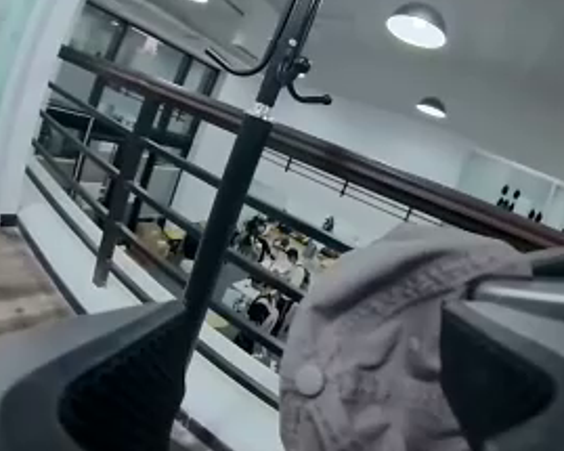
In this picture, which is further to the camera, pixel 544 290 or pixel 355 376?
pixel 355 376

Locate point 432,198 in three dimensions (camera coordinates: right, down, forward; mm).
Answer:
(338, -52, 665)

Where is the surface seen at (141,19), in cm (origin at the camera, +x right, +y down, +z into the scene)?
(-231.6, -312.0, 413.4)

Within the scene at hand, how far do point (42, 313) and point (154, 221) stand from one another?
585.6 cm

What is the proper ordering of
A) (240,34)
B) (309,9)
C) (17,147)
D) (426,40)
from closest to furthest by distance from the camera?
(309,9)
(17,147)
(426,40)
(240,34)

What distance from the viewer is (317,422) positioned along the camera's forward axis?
17.6cm

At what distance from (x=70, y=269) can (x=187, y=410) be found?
2.697 feet

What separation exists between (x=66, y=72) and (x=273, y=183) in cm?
465.7

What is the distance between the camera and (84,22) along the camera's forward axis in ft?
12.454

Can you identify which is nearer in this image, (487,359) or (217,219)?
(487,359)

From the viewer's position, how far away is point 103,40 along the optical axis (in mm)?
4241

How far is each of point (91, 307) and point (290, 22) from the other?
1268 millimetres

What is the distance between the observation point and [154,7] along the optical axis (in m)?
3.720

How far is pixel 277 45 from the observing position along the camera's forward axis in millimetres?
443

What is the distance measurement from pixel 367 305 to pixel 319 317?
30 mm

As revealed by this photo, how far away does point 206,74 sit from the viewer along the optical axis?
5784 mm

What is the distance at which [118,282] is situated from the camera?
55.34 inches

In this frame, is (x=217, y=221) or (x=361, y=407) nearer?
(x=361, y=407)

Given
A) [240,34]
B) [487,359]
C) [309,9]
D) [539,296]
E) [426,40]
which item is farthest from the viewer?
[240,34]

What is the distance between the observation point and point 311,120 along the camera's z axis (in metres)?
5.828

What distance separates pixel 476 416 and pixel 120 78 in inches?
56.29

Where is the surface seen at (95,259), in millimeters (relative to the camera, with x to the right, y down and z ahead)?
(-907, 191, 1480)

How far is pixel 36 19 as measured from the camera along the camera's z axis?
1.054 meters
